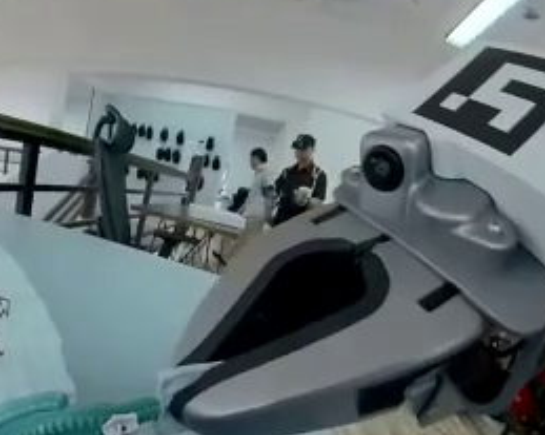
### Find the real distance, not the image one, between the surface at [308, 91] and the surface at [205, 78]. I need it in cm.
About 125.5 centimetres.

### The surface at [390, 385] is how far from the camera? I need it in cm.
It's 9.8 centimetres away.

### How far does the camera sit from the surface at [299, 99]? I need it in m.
Depth: 4.098 metres.

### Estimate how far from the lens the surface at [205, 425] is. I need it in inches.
Its depth is about 3.6 inches.

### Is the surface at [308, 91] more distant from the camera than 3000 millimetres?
Yep.

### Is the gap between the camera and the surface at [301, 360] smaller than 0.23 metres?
Yep.

